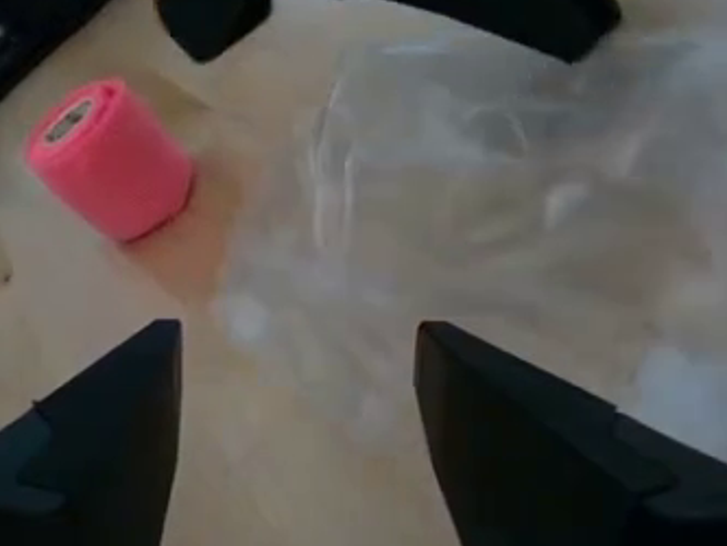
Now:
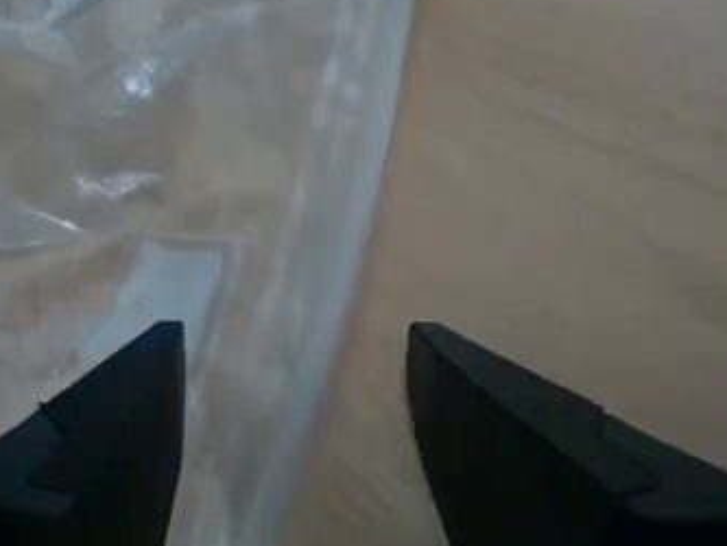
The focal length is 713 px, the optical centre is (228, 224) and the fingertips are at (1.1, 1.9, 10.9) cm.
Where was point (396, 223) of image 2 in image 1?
out of view
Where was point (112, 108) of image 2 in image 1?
[611, 228]
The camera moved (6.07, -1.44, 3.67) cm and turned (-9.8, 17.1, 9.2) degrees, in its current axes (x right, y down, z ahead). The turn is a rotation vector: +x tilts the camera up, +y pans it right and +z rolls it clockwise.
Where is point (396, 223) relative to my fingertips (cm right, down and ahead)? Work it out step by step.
Match in image 1: out of view, so can't triangulate
Estimated depth ≈ 13.3 cm
Right of the camera = (x - centre x) × depth / focal length = (396 - 228) × 13.3 / 713 = 3.1 cm
Down from the camera = (y - centre y) × depth / focal length = (223 - 224) × 13.3 / 713 = 0.0 cm
Offset = (right, down, depth) - fingertips = (3.1, 0.0, 13.3) - (1.1, 1.9, 10.9) = (2.0, -1.9, 2.4) cm
Would closing now pinch that exact spot? no
